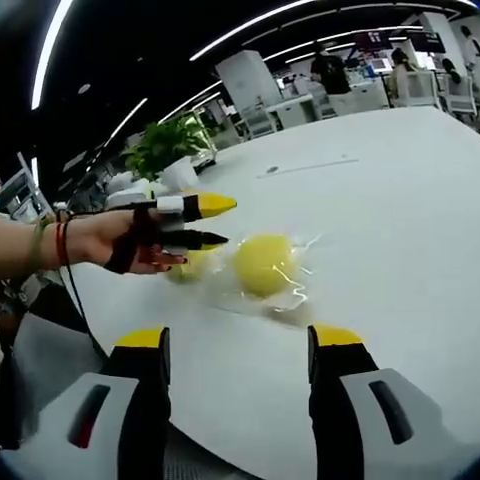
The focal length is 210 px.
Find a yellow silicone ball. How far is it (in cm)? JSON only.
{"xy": [264, 265], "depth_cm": 24.3}
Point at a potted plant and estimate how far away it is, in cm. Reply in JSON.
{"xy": [162, 154], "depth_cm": 76.5}
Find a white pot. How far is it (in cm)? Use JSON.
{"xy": [178, 177], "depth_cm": 83.7}
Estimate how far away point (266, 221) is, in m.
0.391
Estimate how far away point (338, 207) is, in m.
0.323
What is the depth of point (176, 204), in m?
0.247
